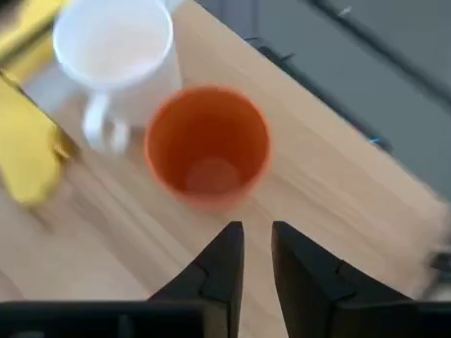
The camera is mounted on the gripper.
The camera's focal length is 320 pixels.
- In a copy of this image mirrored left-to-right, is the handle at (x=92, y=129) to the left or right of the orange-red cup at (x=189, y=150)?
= right
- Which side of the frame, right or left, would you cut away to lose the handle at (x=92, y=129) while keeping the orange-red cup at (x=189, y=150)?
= left
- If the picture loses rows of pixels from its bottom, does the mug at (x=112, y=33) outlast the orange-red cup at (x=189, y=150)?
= yes
